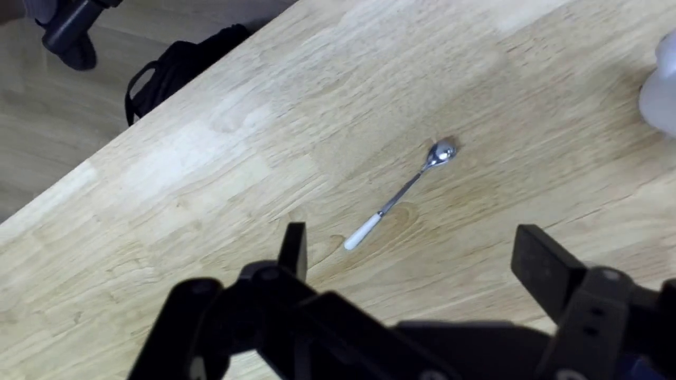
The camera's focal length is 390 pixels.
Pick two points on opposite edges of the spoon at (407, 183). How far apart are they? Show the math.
Physical span ≈ 16.7 cm
Endpoints: (345, 240), (451, 144)
Apparent span = √((451 - 345)² + (240 - 144)²) = 143 px
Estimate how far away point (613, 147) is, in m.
0.383
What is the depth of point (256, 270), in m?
0.117
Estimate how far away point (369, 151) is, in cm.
43.3
